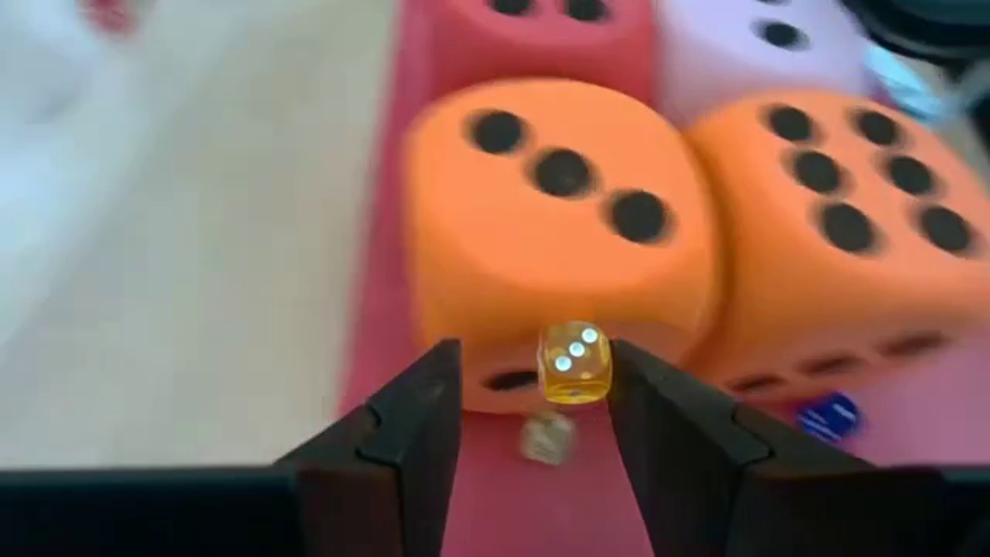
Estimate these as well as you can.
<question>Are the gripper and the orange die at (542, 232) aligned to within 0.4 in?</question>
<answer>no</answer>
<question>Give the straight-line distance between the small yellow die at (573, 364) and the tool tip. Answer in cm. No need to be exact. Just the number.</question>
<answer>1</answer>
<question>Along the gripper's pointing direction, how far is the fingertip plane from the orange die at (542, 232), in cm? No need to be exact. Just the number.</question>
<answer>2</answer>
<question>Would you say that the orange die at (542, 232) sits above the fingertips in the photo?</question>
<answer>yes</answer>
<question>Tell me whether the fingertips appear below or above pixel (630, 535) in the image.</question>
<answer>above</answer>
